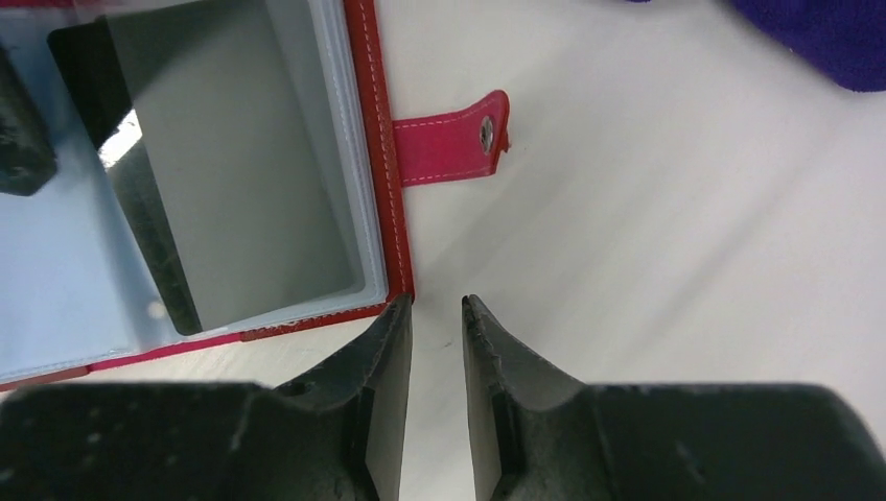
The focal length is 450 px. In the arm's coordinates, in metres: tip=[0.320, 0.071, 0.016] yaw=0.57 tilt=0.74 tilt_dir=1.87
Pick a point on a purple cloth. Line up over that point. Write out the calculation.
Purple cloth: pixel (832, 30)
Where the gripper would land: (430, 295)
Error right in the image ≈ 0.136 m
Error up in the image ≈ 0.090 m
Image right, in the arm's axes = (cos(yaw), sin(yaw)) = (cos(0.57), sin(0.57)) = (0.842, 0.540)
Image up, in the arm's axes = (-sin(yaw), cos(yaw)) = (-0.540, 0.842)
Move = error right × image right + error up × image up = 0.136 × (0.842, 0.540) + 0.090 × (-0.540, 0.842) = (0.066, 0.149) m
New position = tip + move = (0.320, 0.071) + (0.066, 0.149) = (0.386, 0.220) m
Distance to move = √(0.066² + 0.149²) = 0.163 m
Lined up before the move (within 0.02 m)? 0.163 ≥ 0.02, so no
